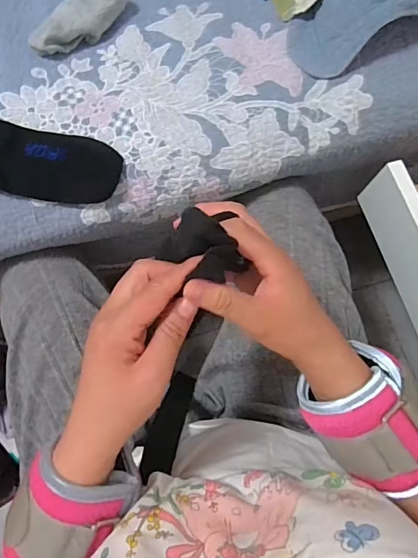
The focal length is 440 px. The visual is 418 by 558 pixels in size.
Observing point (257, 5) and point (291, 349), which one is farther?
point (257, 5)

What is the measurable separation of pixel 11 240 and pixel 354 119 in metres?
0.414

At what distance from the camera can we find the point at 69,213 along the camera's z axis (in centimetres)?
48.4

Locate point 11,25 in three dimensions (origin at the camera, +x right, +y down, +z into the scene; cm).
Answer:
(-24.9, -32.0, 50.4)

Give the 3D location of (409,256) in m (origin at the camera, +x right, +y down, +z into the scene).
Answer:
(0.237, -0.030, 0.549)

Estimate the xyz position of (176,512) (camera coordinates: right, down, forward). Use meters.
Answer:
(-0.023, 0.151, 0.306)

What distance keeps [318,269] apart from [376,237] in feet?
0.438

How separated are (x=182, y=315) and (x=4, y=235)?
0.292 m

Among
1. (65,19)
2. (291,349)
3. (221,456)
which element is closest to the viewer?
(291,349)

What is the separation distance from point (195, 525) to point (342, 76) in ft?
1.524

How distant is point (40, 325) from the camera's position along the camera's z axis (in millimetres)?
503

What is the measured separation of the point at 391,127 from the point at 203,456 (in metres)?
0.403

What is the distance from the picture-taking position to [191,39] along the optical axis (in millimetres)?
501

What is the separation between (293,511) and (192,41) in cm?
48.0

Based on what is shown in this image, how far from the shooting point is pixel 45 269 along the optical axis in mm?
521

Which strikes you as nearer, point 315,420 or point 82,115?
point 315,420

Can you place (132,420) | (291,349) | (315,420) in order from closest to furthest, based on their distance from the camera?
(132,420)
(291,349)
(315,420)

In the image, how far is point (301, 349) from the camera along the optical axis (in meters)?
0.305

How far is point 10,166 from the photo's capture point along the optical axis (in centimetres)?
46.4

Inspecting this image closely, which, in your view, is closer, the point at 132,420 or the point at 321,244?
the point at 132,420

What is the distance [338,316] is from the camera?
1.755 ft

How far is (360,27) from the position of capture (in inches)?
18.29

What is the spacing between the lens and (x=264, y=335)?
297 millimetres
